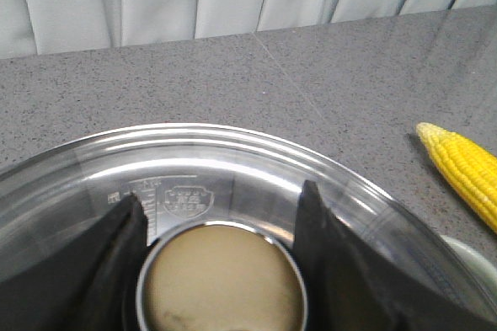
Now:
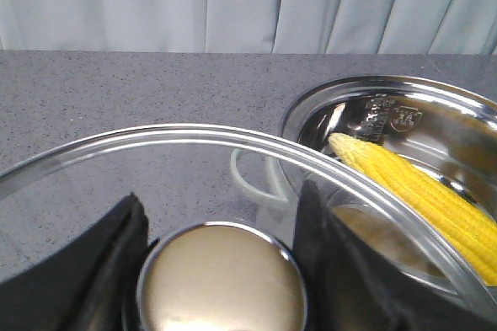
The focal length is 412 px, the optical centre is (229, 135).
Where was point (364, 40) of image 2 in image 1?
[172, 22]
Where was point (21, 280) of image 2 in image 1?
on the gripper
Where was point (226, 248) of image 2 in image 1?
moved
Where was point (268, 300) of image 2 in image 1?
moved
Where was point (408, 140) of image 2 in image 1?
hidden
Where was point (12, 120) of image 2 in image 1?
out of view
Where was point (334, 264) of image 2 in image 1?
on the gripper
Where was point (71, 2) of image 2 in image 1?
out of view
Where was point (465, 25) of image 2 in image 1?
out of view
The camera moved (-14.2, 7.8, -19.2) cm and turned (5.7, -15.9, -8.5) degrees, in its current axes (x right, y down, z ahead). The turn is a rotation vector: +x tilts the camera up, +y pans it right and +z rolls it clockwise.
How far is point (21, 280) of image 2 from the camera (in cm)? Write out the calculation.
Match in image 1: it moves with the camera, so can't triangulate
Depth ≈ 7.4 cm
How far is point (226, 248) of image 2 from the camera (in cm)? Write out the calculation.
Match in image 1: it moved, so can't triangulate
Depth ≈ 10.3 cm
